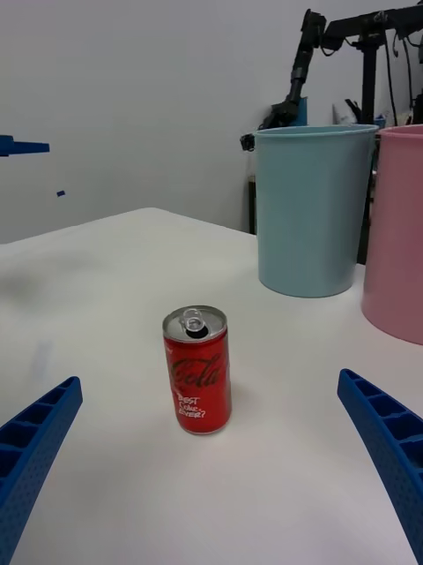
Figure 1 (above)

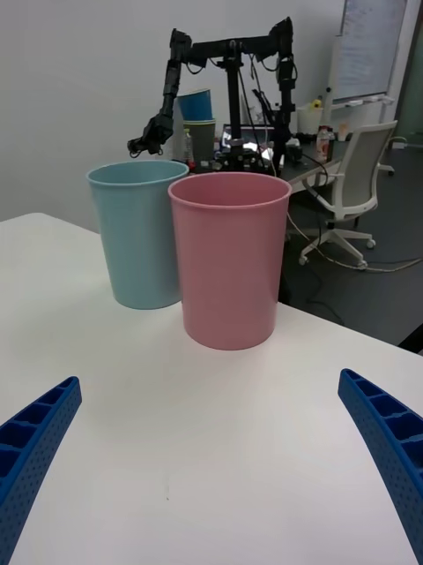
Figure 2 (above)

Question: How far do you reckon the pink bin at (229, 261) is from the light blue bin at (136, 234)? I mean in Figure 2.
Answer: A string stretched from the pink bin at (229, 261) to the light blue bin at (136, 234) would measure 176 mm.

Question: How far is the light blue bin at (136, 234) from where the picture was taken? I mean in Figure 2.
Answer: The camera sees the light blue bin at (136, 234) at a depth of 531 mm.

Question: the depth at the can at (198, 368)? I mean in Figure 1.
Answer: The camera is separated from the can at (198, 368) by 264 mm.

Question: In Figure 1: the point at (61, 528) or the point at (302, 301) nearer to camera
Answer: Looking at the point at (61, 528) and the point at (302, 301), what sits nearer the lens is the point at (61, 528).

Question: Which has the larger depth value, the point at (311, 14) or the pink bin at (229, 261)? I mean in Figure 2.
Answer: Between the point at (311, 14) and the pink bin at (229, 261), the more distant from the lens is the point at (311, 14).

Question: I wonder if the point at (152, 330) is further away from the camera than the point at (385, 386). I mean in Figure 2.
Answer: Yep

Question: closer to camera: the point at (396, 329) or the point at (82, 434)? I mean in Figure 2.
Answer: Between the point at (82, 434) and the point at (396, 329), the nearer to the camera turns out to be the point at (82, 434).

